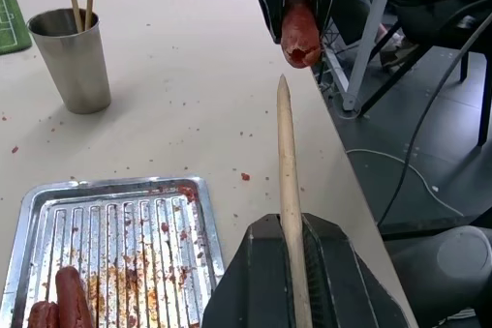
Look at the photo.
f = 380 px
### need distance the sausage located at (299, 36) to the skewer located at (288, 162)
(Unit: centimetres) Answer in a sentence.
The vector from the sausage located at (299, 36) to the skewer located at (288, 162) has a length of 6.5 cm.

### In the real world, how wide is the cup located at (71, 60) (centimetres)? Tell me briefly.
The cup located at (71, 60) is roughly 5.5 cm across.

### What's the depth to the sausage located at (299, 36) (centimetres)? Answer in a sentence.
The camera depth at the sausage located at (299, 36) is 14.7 cm.

